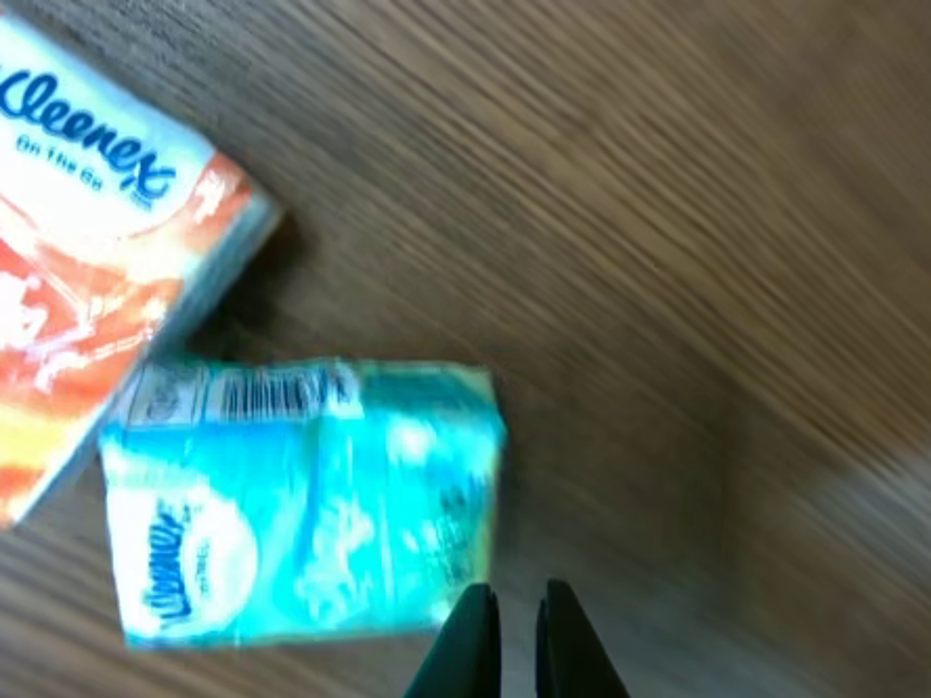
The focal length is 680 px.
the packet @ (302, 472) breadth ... 6.7 cm
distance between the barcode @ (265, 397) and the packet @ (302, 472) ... 1.6 cm
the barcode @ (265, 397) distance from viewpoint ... 12.3 cm
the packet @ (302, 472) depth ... 12.1 cm
